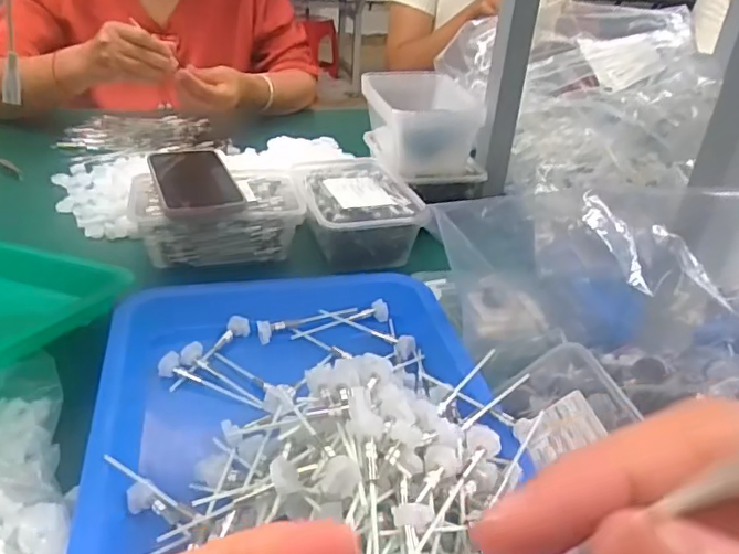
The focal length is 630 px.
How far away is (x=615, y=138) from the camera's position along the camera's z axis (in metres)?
0.73

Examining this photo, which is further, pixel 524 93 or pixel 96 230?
pixel 524 93

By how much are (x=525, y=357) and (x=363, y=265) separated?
0.717 feet

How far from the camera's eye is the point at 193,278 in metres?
0.64

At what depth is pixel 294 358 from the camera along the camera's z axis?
1.639 ft

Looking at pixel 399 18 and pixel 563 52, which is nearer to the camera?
pixel 563 52

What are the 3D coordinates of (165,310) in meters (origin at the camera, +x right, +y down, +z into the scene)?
(-0.165, 0.027, 0.507)

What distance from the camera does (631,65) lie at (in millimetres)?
775

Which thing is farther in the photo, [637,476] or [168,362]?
[168,362]

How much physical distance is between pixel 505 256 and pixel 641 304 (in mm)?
147

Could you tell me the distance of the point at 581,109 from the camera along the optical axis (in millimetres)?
728

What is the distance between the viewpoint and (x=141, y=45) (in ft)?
2.66

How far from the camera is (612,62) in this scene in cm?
77.8

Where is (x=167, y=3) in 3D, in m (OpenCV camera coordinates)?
(-0.335, -0.453, 1.038)

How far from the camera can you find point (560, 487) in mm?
96

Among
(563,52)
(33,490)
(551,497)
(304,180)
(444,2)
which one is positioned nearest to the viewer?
(551,497)

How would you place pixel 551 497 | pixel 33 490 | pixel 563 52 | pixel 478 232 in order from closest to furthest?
pixel 551 497 < pixel 33 490 < pixel 478 232 < pixel 563 52

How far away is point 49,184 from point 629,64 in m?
0.73

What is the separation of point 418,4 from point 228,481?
3.614 ft

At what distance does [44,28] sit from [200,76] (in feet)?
0.99

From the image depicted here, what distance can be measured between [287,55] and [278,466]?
3.026 ft

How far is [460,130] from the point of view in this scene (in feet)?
2.27

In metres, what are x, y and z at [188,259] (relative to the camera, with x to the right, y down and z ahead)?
(-0.180, -0.017, 0.622)
